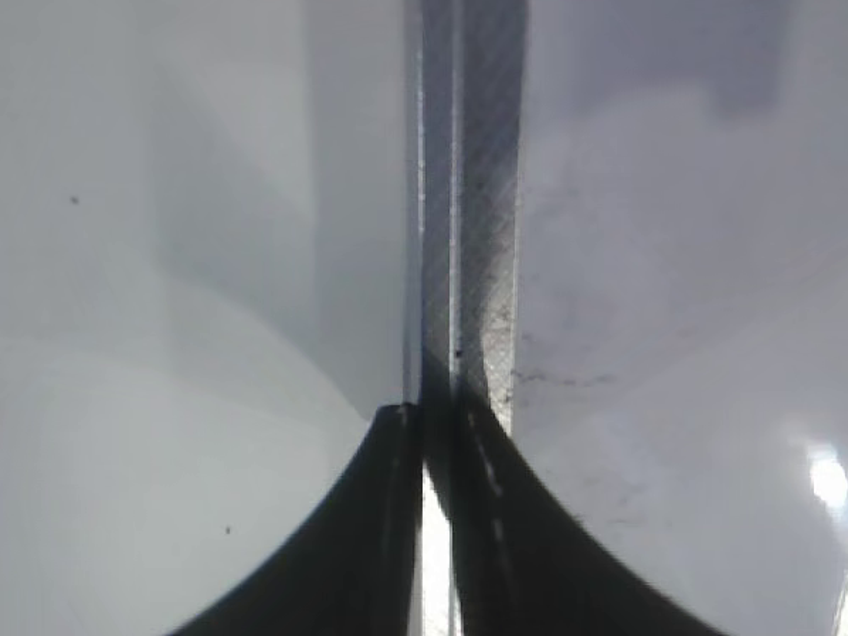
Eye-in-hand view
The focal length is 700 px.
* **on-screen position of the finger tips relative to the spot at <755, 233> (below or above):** below
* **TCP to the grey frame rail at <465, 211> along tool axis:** 1.0 cm
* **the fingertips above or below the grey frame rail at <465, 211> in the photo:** below
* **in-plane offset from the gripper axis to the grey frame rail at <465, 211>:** right 0.4 cm, up 4.5 cm
